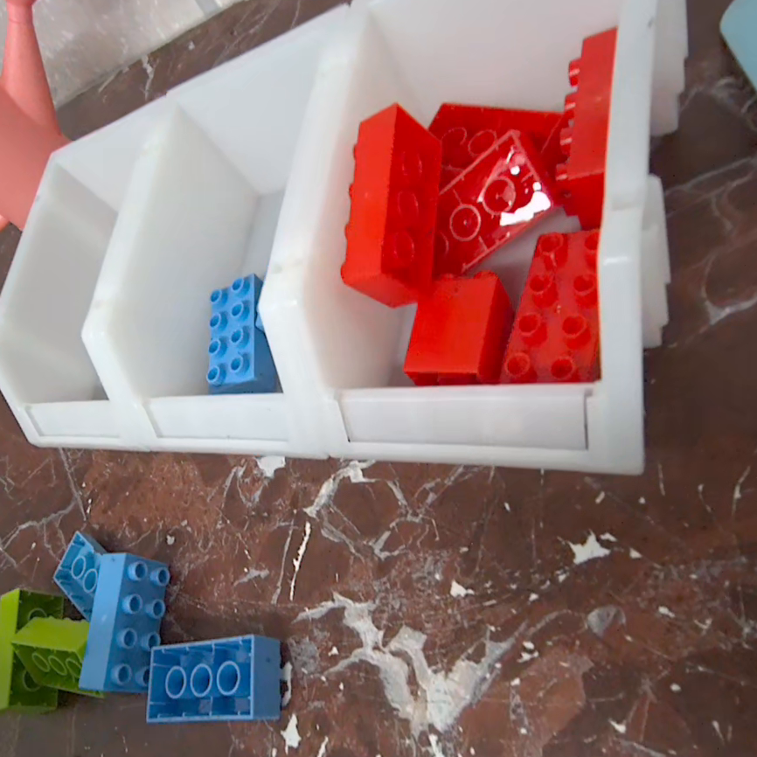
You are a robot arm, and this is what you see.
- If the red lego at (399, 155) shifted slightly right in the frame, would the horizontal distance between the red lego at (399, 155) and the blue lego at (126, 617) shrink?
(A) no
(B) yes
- A
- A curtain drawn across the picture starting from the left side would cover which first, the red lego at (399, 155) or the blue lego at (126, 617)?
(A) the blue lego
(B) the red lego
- A
